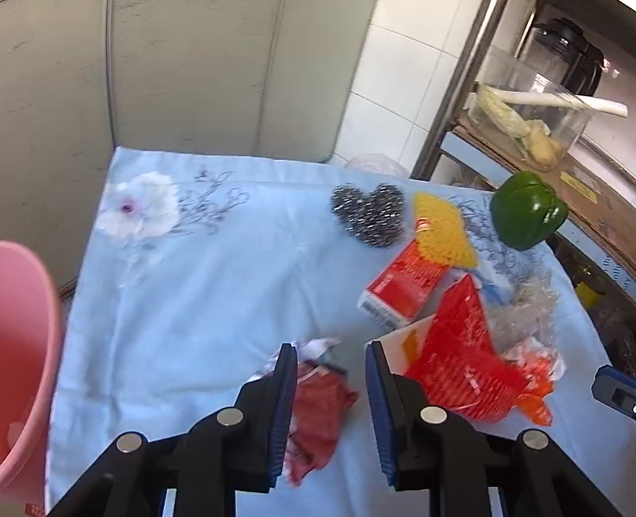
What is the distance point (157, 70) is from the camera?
0.519 m

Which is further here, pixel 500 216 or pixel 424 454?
pixel 500 216

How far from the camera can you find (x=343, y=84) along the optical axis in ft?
3.203

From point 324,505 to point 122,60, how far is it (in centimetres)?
67.0

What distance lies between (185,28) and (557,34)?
0.737 m

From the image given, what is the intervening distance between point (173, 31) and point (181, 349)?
58.9 centimetres

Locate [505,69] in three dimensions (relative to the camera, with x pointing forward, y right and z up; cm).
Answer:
(47.4, 33.4, 34.6)

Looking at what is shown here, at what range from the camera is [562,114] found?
0.445 m

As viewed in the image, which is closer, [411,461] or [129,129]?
[411,461]

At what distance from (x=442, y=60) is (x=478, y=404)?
0.917 meters

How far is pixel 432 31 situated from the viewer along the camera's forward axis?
752 mm

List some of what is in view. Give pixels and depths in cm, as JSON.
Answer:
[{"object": "blue-clothed tabletop", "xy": [204, 292], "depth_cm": 23.4}, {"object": "red carton", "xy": [404, 289], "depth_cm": 24.6}, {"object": "crumpled dark-red wrapper", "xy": [319, 417], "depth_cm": 15.1}]

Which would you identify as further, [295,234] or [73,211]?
[73,211]

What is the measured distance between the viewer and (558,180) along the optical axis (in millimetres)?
473

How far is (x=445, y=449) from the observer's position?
0.205 ft

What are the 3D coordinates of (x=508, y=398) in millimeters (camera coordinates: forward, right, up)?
(184, 125, -92)

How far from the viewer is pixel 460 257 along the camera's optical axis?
10.69 inches

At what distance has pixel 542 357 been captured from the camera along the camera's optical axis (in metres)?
0.206
